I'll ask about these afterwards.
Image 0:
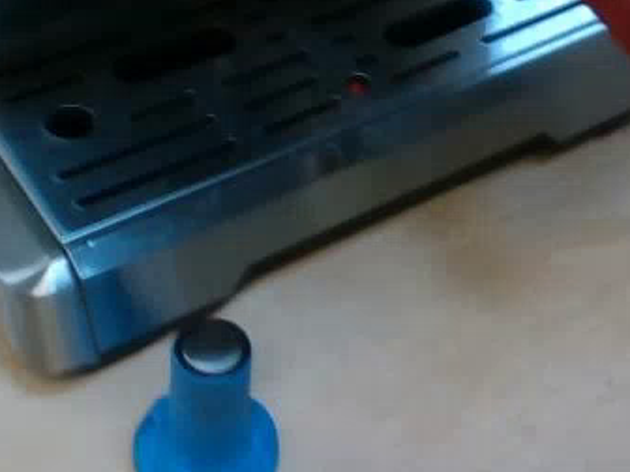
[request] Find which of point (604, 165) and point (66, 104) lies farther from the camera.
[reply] Point (604, 165)
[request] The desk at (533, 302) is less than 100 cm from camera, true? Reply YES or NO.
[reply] YES
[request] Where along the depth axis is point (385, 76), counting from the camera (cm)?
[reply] 46.4 cm
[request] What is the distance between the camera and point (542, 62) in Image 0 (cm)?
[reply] 48.1 cm
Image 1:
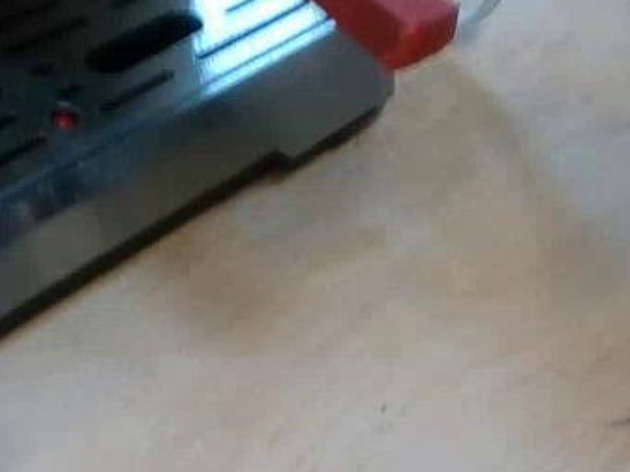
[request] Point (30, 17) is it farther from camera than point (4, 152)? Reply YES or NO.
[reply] YES
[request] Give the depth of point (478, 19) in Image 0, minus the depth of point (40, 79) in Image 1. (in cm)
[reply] 8.5 cm
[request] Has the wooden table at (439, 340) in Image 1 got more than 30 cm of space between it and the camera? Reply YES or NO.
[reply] YES
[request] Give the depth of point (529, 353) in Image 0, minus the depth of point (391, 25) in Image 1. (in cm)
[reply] 15.2 cm
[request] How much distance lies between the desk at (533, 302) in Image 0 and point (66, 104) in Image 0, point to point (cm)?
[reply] 20.2 cm
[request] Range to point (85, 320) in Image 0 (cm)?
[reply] 39.4 cm
